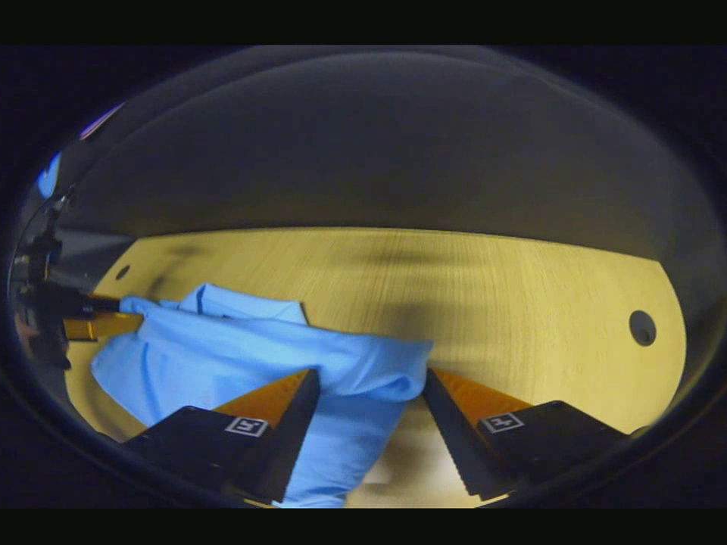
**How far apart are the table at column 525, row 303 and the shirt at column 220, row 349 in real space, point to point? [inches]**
I get 9.5 inches.

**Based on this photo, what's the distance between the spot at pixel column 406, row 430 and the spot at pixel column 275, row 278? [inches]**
The distance is about 7.2 inches.

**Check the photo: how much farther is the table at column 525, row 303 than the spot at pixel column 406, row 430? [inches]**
It's 1.9 inches deeper.

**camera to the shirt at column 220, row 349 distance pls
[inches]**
Depth: 6.4 inches.

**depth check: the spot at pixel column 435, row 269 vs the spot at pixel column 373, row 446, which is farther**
the spot at pixel column 435, row 269

